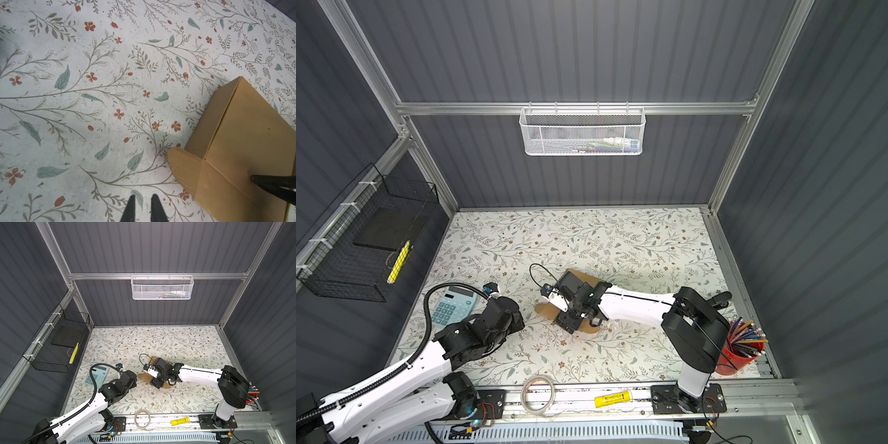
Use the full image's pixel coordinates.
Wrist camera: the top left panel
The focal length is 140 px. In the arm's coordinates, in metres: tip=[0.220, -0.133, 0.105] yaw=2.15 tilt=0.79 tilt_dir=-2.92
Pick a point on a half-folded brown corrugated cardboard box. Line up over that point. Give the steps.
Half-folded brown corrugated cardboard box: pixel (245, 136)
Where the gripper would land: (118, 183)
Error right in the picture ≈ 0.161 m
Error up in the picture ≈ 0.057 m
Picture right, in the arm's axes = (cos(yaw), sin(yaw)) = (cos(2.15), sin(2.15)) = (-0.547, 0.837)
Picture up, in the arm's axes = (-sin(yaw), cos(yaw)) = (-0.837, -0.547)
Move = error right · picture right + error up · picture up = 0.161 · (-0.547, 0.837) + 0.057 · (-0.837, -0.547) = (-0.136, 0.104) m
New position = tip + move = (0.220, -0.133) + (-0.136, 0.104) = (0.084, -0.029) m
Length of the move = √((-0.136)² + 0.104²) = 0.171 m
Lined up before moving (within 0.02 m)? 0.171 ≥ 0.02, so no
